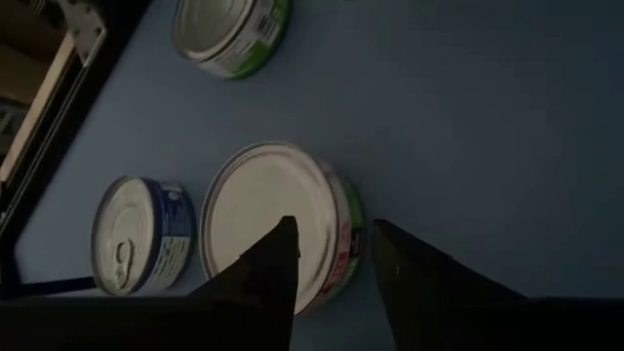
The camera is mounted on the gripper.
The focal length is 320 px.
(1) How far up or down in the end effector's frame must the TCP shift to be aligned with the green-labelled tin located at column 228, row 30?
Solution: up by 7.4 centimetres
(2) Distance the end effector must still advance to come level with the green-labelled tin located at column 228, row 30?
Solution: 11.0 centimetres
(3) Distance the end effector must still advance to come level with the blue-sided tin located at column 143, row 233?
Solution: 8.5 centimetres
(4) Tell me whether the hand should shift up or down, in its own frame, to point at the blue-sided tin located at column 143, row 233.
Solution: down
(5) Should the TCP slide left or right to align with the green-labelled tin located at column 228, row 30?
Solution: left
